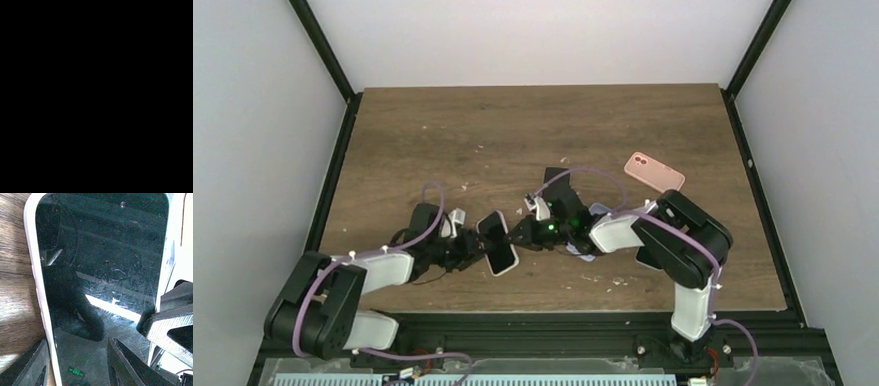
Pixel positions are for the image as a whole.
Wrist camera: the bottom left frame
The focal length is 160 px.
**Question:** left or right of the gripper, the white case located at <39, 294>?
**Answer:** left

